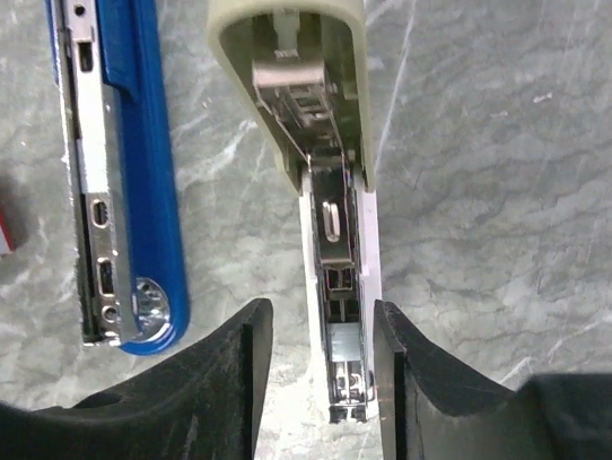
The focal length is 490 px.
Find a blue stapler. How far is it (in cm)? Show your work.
Location: (104, 26)
Opposite edges: (69, 172), (171, 161)
Span in pixels = √((171 − 69)² + (172 − 161)²) = 103 px
True span ≈ 3.8 cm
Depth = focal length × true span / span in pixels = 490 × 3.8 / 103 = 18.1 cm
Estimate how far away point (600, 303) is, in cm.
19.7
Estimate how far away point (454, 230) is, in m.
0.197
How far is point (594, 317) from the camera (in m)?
0.197
